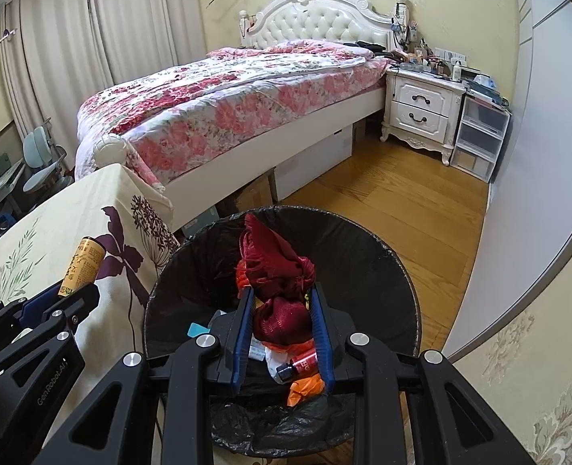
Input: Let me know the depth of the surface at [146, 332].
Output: ~0.198 m
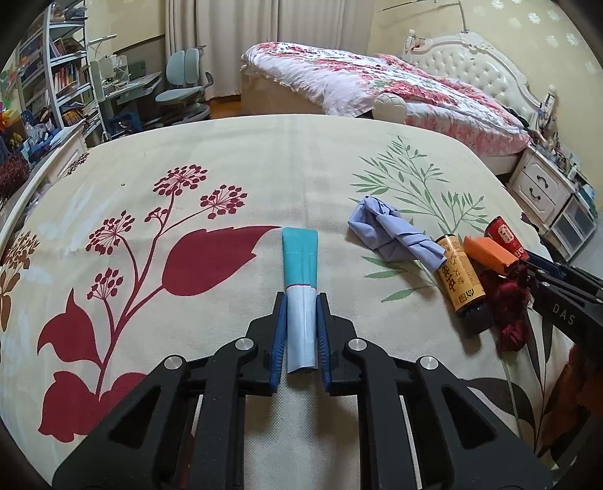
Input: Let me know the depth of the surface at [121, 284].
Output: ~0.126 m
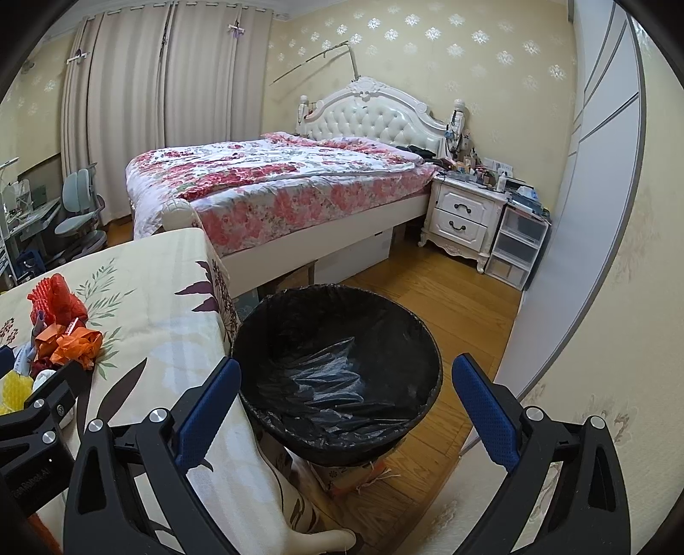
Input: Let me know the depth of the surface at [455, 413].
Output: ~0.828 m
